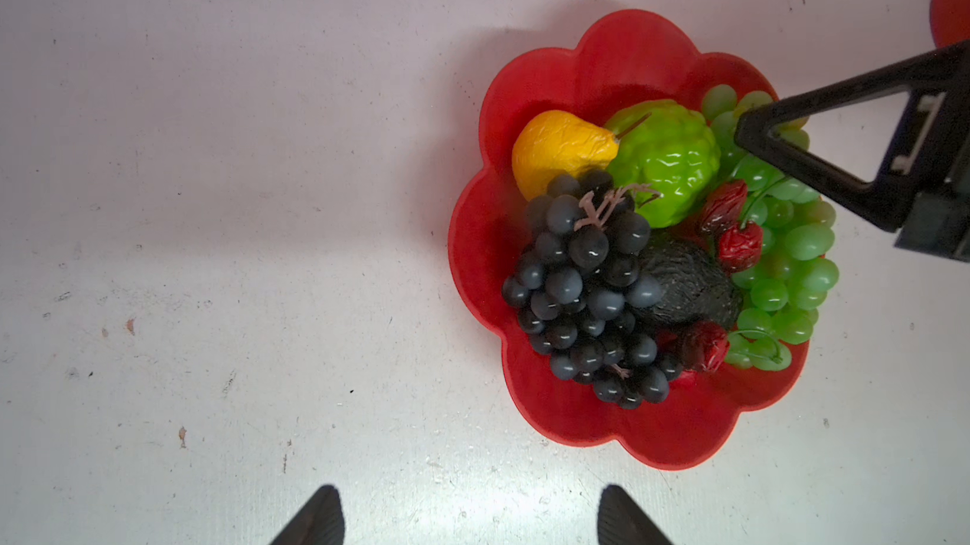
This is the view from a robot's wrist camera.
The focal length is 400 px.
What's the minimum gripper opening that fits around the yellow fruit at (562, 145) (metres)? Roughly is fine. Just the number.
Answer: 0.05
